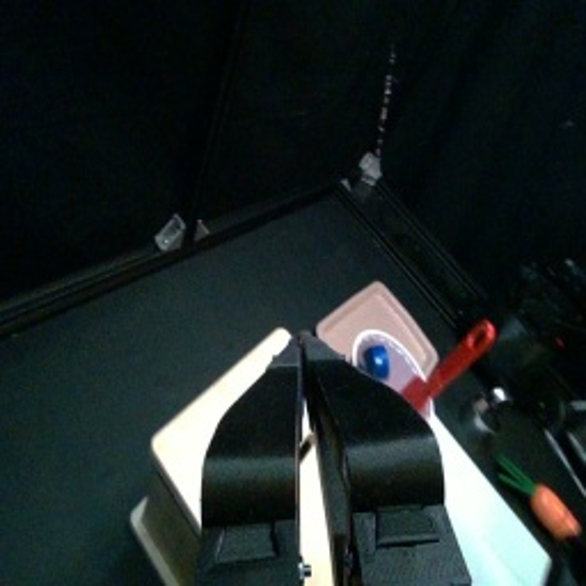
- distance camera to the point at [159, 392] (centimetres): 38.6
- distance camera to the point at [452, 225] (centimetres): 84.9
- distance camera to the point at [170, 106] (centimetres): 40.4
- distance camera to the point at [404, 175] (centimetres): 89.5
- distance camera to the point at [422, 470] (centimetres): 7.2
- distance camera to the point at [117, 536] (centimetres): 30.2
